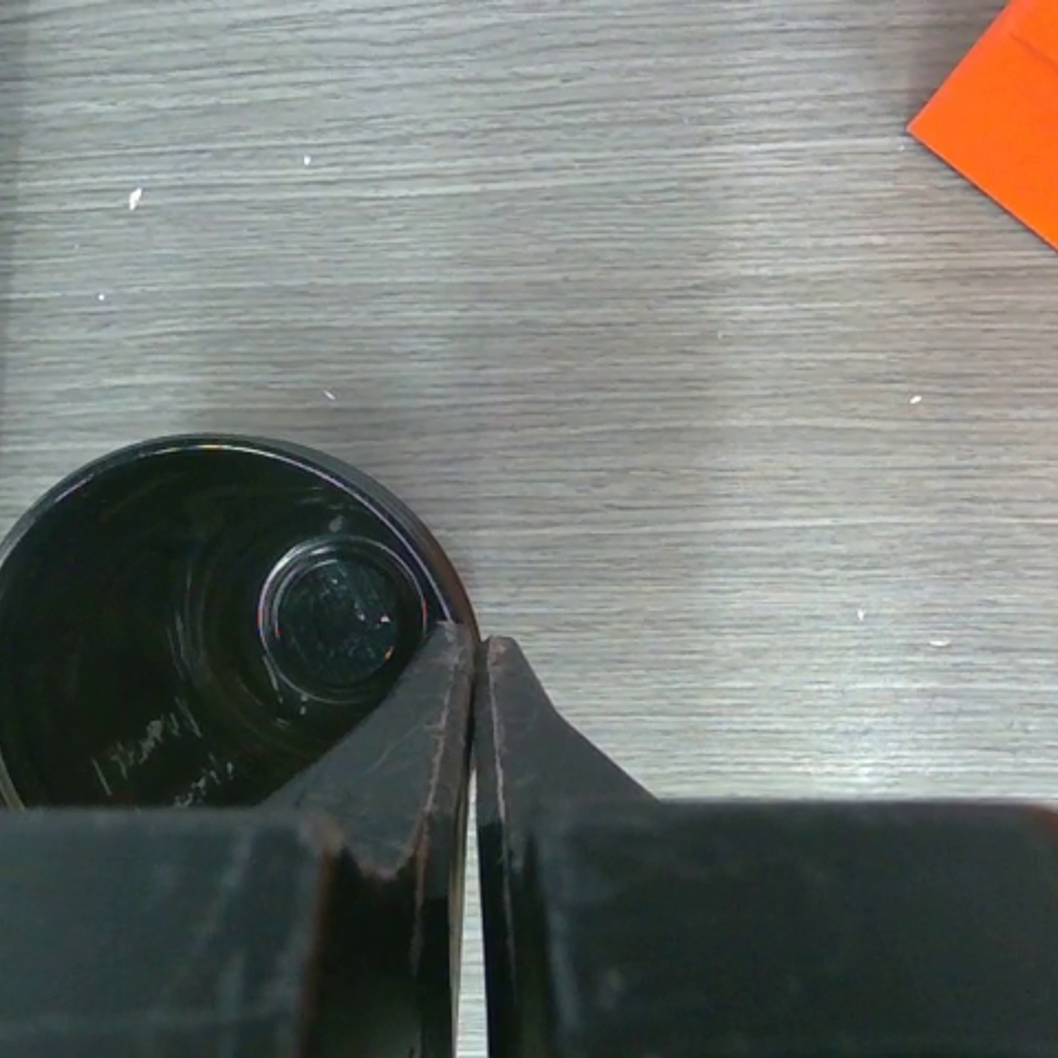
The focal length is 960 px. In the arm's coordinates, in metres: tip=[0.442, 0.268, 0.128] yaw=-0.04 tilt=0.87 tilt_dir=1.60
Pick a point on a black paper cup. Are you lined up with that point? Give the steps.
Black paper cup: at (219, 589)
Going straight down, the gripper lands at: (514, 603)
Gap right in the picture ≈ -0.061 m
Gap up in the picture ≈ 0.007 m
Picture right, in the arm's axes = (cos(yaw), sin(yaw)) = (cos(-0.04), sin(-0.04)) = (0.999, -0.040)
Picture up, in the arm's axes = (-sin(yaw), cos(yaw)) = (0.040, 0.999)
Move = gap right · picture right + gap up · picture up = -0.061 · (0.999, -0.040) + 0.007 · (0.040, 0.999) = (-0.061, 0.009) m
New position = tip + move = (0.442, 0.268) + (-0.061, 0.009) = (0.381, 0.277) m
Distance to move = √((-0.061)² + 0.009²) = 0.062 m
Lined up (within 0.02 m)? 0.062 ≥ 0.02, so no
